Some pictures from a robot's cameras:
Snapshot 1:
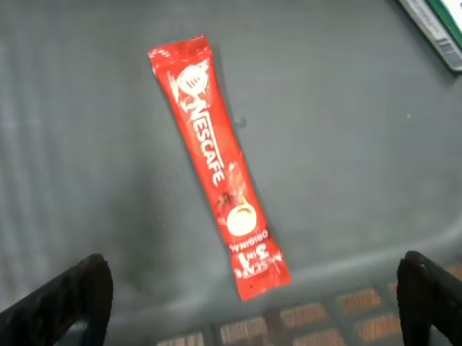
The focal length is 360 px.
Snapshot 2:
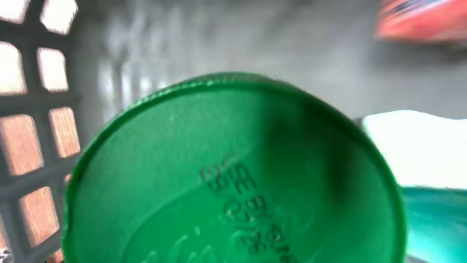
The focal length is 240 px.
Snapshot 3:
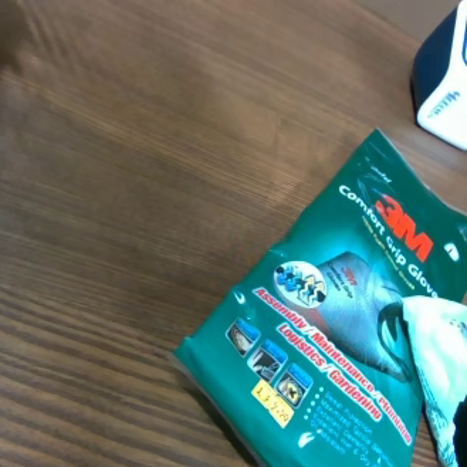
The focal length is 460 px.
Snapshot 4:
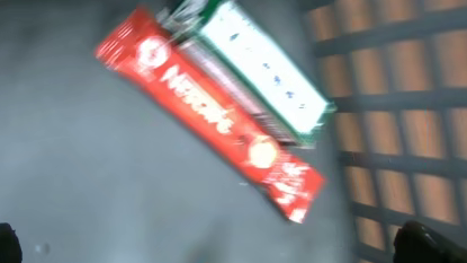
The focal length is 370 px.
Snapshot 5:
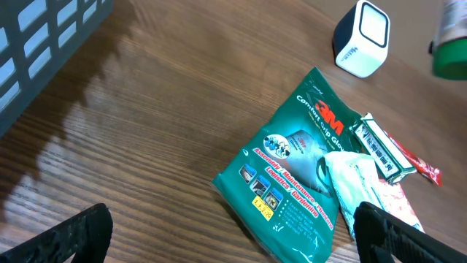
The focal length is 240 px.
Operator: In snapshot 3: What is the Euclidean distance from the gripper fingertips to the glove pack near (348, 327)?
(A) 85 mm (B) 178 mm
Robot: B
